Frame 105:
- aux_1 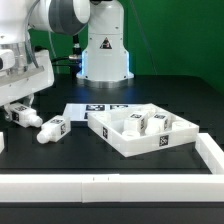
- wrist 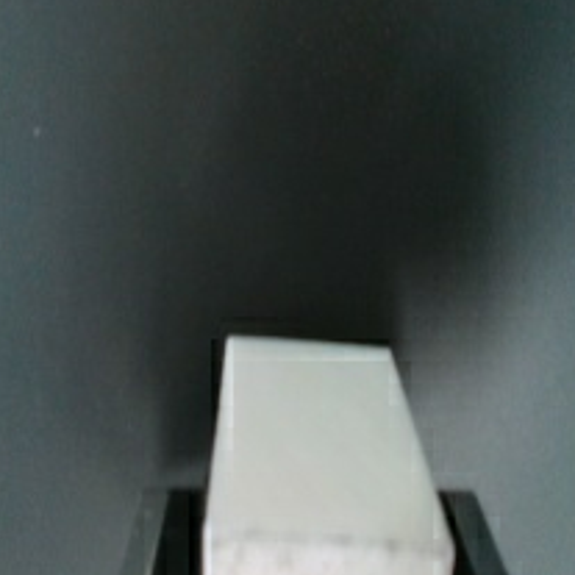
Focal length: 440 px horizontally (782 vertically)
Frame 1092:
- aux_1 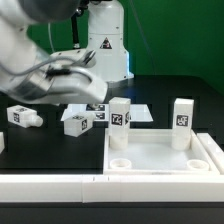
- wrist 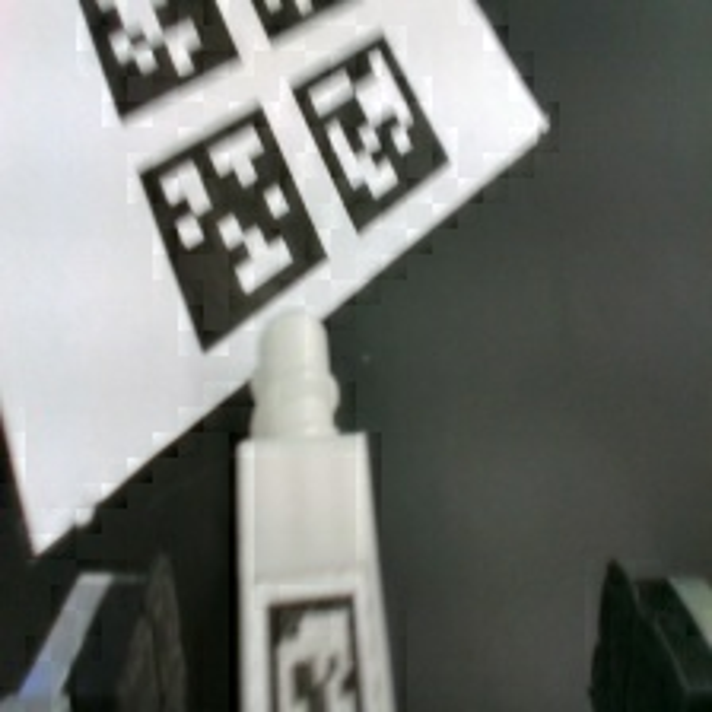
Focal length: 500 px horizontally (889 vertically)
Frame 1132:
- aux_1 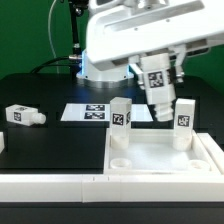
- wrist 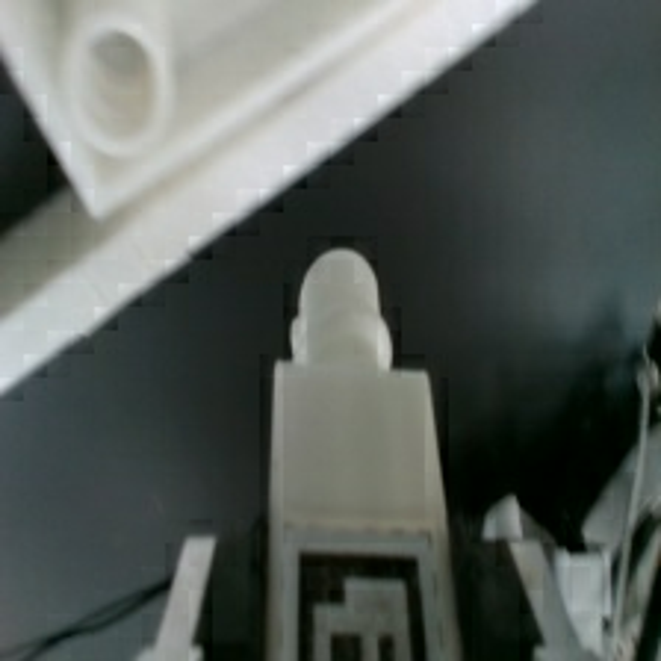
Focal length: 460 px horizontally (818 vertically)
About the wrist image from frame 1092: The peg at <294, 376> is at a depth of 13 cm.
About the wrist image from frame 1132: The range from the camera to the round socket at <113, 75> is 16 cm.
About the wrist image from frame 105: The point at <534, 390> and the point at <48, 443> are 11 cm apart.
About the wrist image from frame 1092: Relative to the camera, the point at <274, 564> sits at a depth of 11 cm.
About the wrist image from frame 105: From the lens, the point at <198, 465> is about 9 cm away.
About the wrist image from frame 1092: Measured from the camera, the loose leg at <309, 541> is 11 cm away.
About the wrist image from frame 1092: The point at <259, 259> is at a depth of 17 cm.
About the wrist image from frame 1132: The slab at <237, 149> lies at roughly 18 cm from the camera.
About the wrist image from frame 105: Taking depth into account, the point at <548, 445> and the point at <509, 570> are 2 cm apart.
